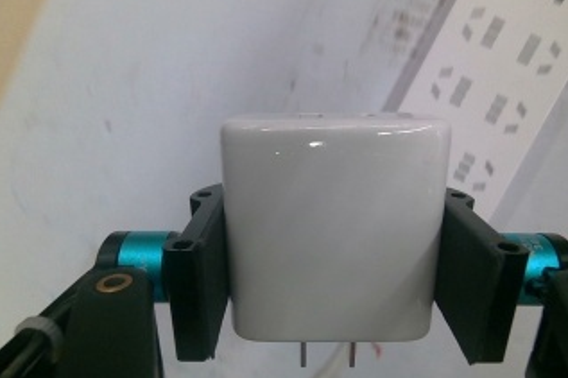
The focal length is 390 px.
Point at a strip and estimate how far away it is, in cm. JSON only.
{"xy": [506, 76], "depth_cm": 25.0}
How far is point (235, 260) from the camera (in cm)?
9.4
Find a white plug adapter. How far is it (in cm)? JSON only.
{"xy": [334, 230], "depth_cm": 8.9}
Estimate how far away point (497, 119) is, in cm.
25.0
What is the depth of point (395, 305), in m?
0.095
